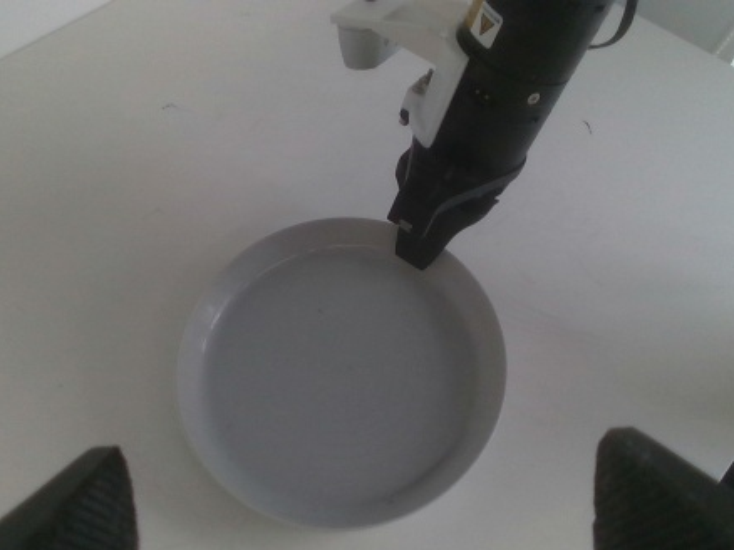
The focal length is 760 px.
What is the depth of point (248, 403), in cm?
45.6
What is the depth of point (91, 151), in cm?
60.5
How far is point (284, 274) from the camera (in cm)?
50.0
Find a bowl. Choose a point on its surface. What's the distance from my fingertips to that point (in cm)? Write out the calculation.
Where the fingertips would meet: pixel (370, 500), depth ≈ 11.9 cm
Bowl: pixel (337, 369), depth ≈ 47.2 cm
Forward = object depth − fingertip depth = 47.2 − 11.9 = 35.3 cm
Right of the fingertips ≈ -0.8 cm
Down from the fingertips ≈ 1.1 cm
Total distance = √(forward² + right² + down²) = √(35.3² + (-0.8)² + 1.1²) = 35.3 cm
